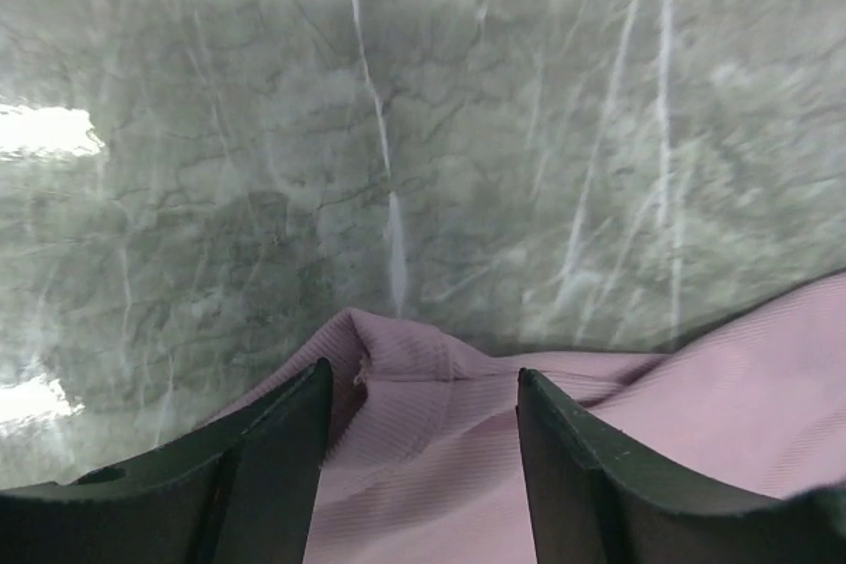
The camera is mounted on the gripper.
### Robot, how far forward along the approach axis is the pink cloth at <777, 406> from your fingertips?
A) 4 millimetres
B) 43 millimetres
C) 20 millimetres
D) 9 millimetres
B) 43 millimetres

